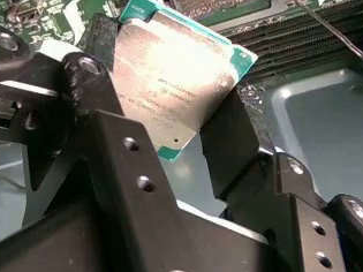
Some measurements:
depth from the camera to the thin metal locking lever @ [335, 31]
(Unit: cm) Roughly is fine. Roughly 24 cm
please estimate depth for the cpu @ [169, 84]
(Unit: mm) Roughly 146 mm
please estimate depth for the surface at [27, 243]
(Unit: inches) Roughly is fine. Roughly 3 in
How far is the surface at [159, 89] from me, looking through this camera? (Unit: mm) Roughly 146 mm
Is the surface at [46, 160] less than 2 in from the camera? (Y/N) N
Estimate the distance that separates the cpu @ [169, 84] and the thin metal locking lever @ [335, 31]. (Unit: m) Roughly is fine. Roughly 0.13 m
